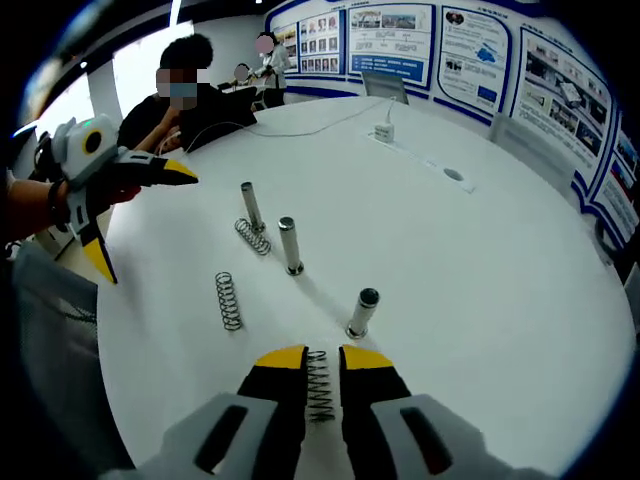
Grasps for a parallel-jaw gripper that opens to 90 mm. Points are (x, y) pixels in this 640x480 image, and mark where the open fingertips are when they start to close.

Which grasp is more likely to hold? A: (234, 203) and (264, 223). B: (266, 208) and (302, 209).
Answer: A

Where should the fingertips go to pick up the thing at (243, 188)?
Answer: [[235, 211], [268, 212]]

